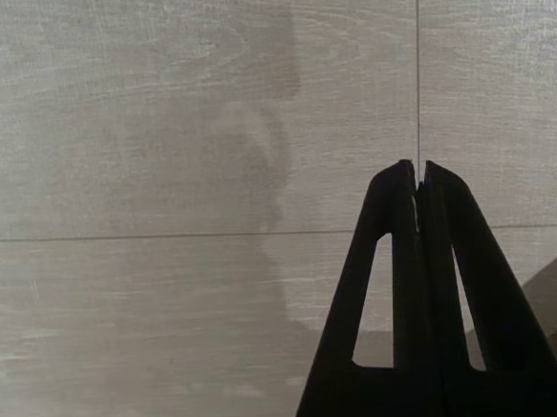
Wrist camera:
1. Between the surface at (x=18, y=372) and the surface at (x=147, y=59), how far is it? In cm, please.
30.1
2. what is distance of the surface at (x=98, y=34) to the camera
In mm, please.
436
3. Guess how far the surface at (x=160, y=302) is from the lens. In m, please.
0.512
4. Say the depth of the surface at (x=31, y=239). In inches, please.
19.9
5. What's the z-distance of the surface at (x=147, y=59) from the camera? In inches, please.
17.2
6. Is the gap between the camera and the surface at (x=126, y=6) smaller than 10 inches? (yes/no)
No.
